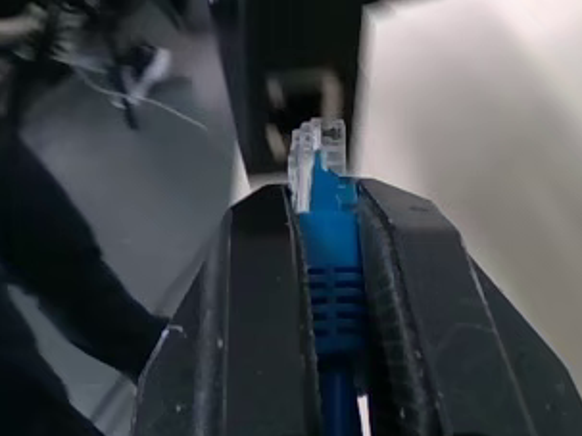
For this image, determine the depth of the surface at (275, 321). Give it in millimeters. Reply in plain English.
Measured from the camera, the surface at (275, 321) is 66 mm away.
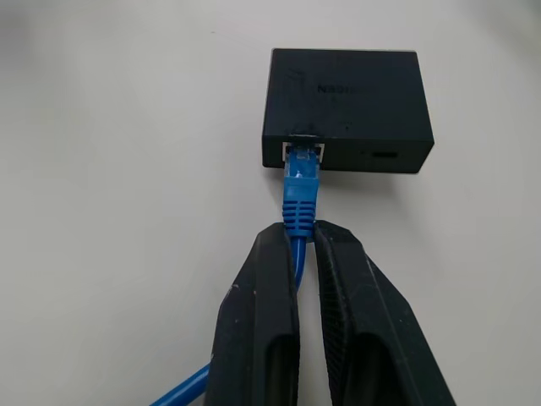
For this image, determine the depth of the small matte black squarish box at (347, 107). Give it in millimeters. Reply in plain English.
Measured from the camera, the small matte black squarish box at (347, 107) is 103 mm away.
